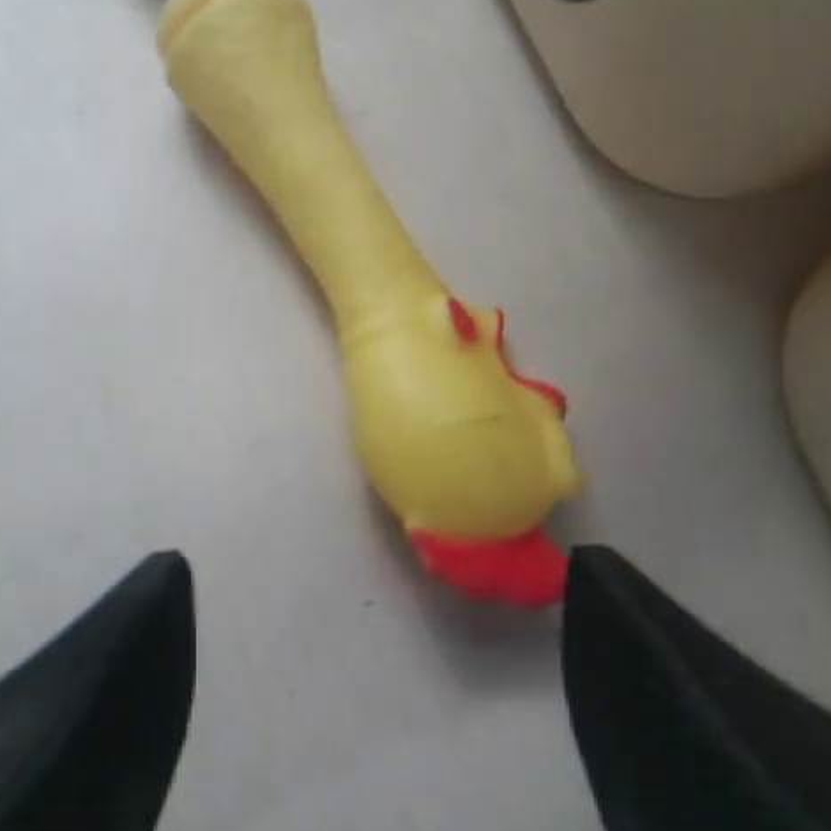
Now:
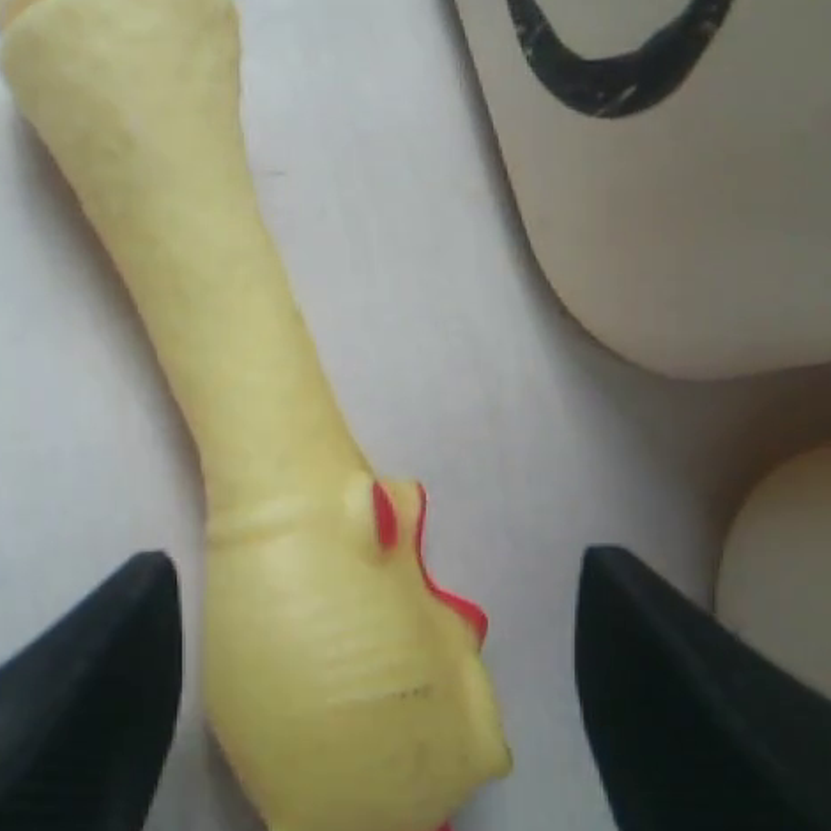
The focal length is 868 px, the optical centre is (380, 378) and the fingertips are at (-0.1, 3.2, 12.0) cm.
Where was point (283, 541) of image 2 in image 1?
[388, 339]
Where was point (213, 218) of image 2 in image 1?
[310, 141]
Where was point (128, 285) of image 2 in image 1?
[266, 200]
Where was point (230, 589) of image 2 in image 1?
[358, 373]
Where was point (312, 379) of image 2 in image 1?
[394, 235]
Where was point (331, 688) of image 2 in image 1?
[428, 418]
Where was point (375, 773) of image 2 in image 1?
[468, 475]
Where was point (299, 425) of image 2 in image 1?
[388, 265]
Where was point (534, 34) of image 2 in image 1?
out of view
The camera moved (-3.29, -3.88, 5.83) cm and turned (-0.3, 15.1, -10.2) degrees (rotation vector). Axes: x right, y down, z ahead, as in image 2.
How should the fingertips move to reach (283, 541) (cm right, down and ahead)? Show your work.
In image 1: (388, 339)
Lens distortion: small
Corrected for the turn = (388, 339) rotated by (0.3, -15.1, 10.2) degrees = (163, 314)
Parallax in y = 314 − 541 = -227 px
Pixels from centre = 314 − 378 = -64 px
Depth = (focal length × move down − pixels from centre × move ahead) / parallax = (868 × (-3.88) − (-64) × 5.83) / (-227) = (-3367.84 − (-373.12)) / (-227) = -2994.72 / (-227) = 13.2 cm
Right of the camera = (x − centre x) × depth / focal length = (283 − 380) × 13.2 / 868 = -1.5 cm
Down from the camera = (y − centre y) × depth / focal length = (541 − 378) × 13.2 / 868 = 2.5 cm
From the fingertips = (right, down, depth) − fingertips = (-1.5, 2.5, 13.2) − (-0.1, 3.2, 12.0) = (-1.4, -0.7, 1.2) cm
Is that point where the fingertips would close? maybe
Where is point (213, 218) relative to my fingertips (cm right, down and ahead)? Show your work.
In image 1: (310, 141)
Lens distortion: small
Corrected for the turn = (310, 141) rotated by (0.3, -15.1, 10.2) degrees = (117, 94)
Parallax in y = 94 − 218 = -124 px
Pixels from centre = 94 − 378 = -284 px
Depth = (focal length × move down − pixels from centre × move ahead) / parallax = (868 × (-3.88) − (-284) × 5.83) / (-124) = (-3367.84 − (-1655.72)) / (-124) = -1712.12 / (-124) = 13.8 cm
Right of the camera = (x − centre x) × depth / focal length = (213 − 380) × 13.8 / 868 = -2.7 cm
Down from the camera = (y − centre y) × depth / focal length = (218 − 378) × 13.8 / 868 = -2.5 cm
From the fingertips = (right, down, depth) − fingertips = (-2.7, -2.5, 13.8) − (-0.1, 3.2, 12.0) = (-2.6, -5.7, 1.8) cm
Is that point where the fingertips would close? no
